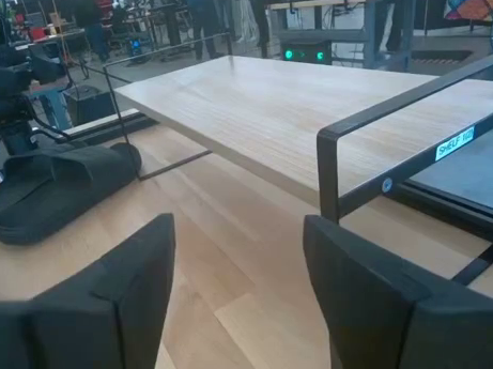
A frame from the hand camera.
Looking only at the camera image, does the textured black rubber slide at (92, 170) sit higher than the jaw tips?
yes
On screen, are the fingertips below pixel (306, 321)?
no
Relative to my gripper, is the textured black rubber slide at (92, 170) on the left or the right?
left
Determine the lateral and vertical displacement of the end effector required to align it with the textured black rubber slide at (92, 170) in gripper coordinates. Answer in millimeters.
left: 178 millimeters; down: 109 millimeters
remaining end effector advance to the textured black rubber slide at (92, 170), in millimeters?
~369 millimeters
